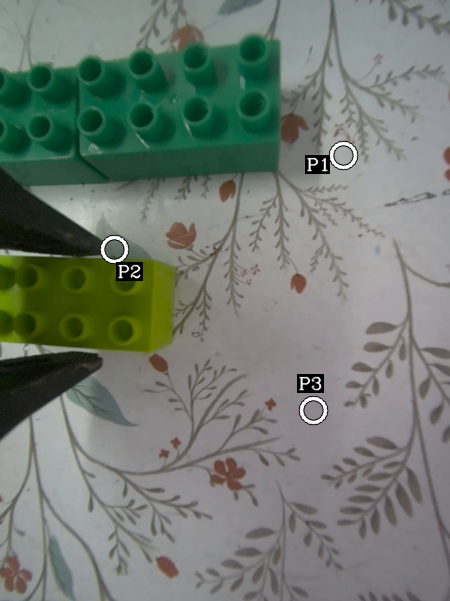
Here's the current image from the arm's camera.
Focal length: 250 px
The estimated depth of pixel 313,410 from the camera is 95mm.
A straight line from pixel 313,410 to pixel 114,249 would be 99mm long.
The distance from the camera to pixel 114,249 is 107mm.
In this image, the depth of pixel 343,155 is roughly 94mm.
